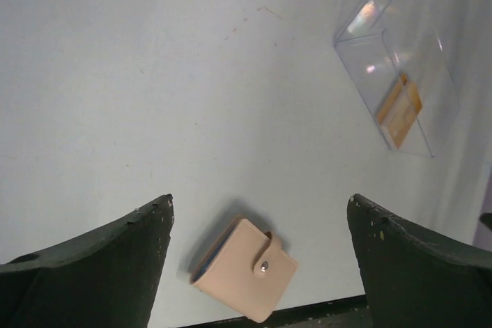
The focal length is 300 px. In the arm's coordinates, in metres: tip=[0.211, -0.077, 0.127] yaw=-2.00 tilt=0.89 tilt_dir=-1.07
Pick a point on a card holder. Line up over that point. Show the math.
Card holder: at (244, 272)
Where the gripper would land: (171, 161)
Error right in the picture ≈ 0.057 m
Error up in the picture ≈ -0.116 m
Picture right, in the arm's axes = (cos(yaw), sin(yaw)) = (cos(-2.00), sin(-2.00)) = (-0.416, -0.909)
Picture up, in the arm's axes = (-sin(yaw), cos(yaw)) = (0.909, -0.416)
Move = error right × picture right + error up × picture up = 0.057 × (-0.416, -0.909) + (-0.116) × (0.909, -0.416) = (-0.129, -0.004) m
Goal = tip + move = (0.211, -0.077) + (-0.129, -0.004) = (0.082, -0.081) m
Length of the move = √((-0.129)² + (-0.004)²) = 0.129 m
Lined up before moving (within 0.02 m)? 0.129 ≥ 0.02, so no
